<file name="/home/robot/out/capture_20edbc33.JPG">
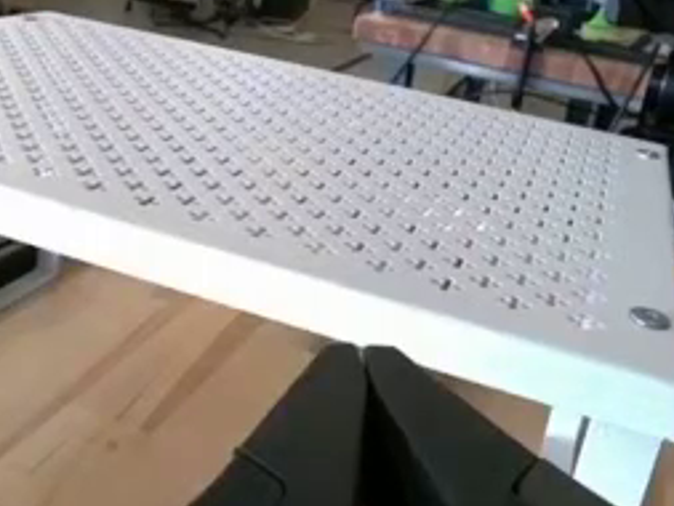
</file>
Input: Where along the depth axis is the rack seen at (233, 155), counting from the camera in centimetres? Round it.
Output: 28
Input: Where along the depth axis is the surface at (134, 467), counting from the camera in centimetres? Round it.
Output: 37
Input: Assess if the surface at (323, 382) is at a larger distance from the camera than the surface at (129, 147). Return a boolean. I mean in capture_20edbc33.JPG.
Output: false
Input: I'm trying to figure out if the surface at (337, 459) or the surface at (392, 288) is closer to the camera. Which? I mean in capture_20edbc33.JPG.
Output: surface at (337, 459)
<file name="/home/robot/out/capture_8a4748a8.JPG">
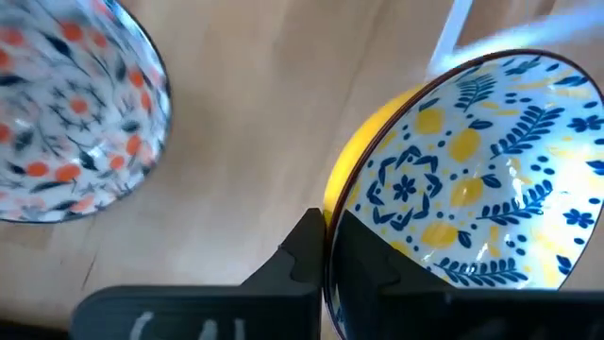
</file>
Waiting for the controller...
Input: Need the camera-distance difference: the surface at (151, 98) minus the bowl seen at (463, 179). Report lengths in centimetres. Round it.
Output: 3
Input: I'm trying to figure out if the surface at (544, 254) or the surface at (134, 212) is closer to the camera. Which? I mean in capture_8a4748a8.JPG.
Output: surface at (544, 254)
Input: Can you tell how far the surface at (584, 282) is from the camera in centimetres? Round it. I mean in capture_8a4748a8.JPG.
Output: 32
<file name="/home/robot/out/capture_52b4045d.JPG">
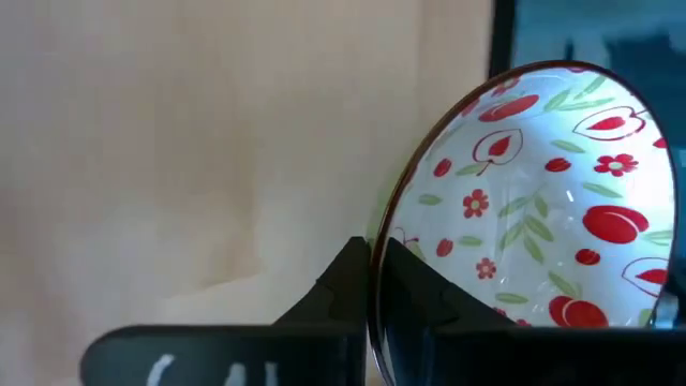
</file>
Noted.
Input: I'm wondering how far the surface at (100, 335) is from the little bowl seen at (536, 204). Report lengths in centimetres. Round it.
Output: 19
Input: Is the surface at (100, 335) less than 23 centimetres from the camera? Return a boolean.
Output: true
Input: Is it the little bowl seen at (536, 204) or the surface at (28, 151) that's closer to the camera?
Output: surface at (28, 151)
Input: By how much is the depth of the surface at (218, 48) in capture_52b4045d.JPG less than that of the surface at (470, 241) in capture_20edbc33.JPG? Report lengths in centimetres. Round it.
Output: 11
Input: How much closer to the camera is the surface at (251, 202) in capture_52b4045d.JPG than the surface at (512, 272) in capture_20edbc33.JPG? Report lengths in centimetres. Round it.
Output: 8
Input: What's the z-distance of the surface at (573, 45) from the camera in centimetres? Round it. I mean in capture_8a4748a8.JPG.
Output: 28
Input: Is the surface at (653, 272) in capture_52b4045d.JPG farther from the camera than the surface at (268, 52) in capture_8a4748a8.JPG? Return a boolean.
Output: false
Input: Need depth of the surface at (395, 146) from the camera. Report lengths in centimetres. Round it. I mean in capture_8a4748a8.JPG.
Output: 13
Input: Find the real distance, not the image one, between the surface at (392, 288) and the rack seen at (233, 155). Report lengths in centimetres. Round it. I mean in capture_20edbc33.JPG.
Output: 10
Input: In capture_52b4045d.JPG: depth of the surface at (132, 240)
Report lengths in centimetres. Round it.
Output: 13
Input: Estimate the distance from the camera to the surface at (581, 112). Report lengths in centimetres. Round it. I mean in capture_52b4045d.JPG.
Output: 13
